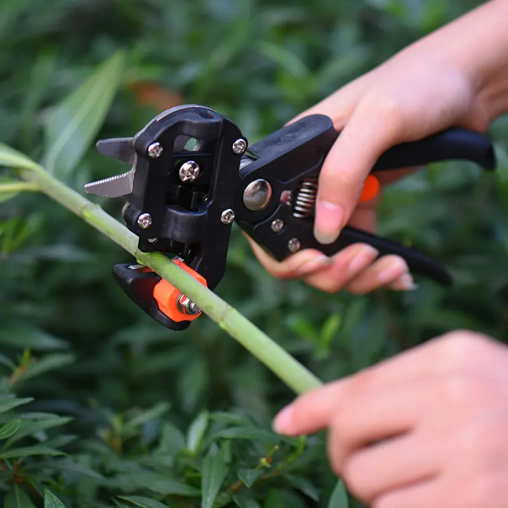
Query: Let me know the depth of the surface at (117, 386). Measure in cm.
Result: 69
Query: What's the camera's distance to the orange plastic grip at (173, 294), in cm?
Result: 47
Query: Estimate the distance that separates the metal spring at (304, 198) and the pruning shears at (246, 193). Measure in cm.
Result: 5
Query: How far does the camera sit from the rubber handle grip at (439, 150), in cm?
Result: 57
